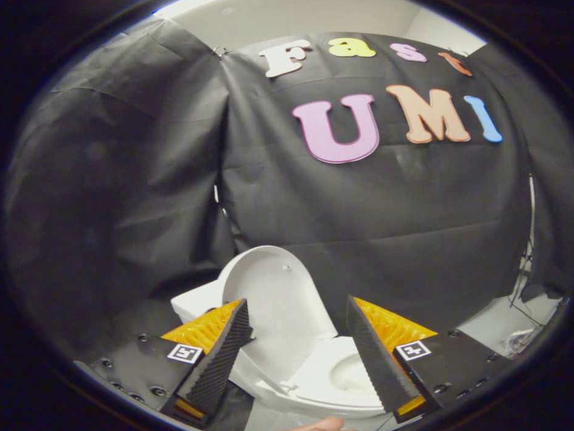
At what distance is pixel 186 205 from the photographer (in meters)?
0.530

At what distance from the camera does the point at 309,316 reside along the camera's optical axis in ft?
1.629

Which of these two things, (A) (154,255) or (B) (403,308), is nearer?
(A) (154,255)

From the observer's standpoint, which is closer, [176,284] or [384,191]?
[176,284]

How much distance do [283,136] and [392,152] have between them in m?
0.396

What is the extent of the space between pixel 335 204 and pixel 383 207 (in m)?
0.165

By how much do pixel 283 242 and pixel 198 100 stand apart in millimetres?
713

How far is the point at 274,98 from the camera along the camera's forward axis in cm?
67.5

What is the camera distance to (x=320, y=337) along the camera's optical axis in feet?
1.569

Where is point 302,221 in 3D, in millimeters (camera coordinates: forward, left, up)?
(706, -56, -26)

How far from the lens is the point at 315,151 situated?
669 millimetres

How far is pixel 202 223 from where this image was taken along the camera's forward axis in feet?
1.906

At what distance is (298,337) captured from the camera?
42.6cm

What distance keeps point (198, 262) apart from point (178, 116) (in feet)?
1.772

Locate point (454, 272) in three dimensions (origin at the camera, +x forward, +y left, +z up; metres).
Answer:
(0.552, -0.655, -0.248)

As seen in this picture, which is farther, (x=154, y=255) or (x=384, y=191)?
(x=384, y=191)

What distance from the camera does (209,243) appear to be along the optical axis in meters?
0.603
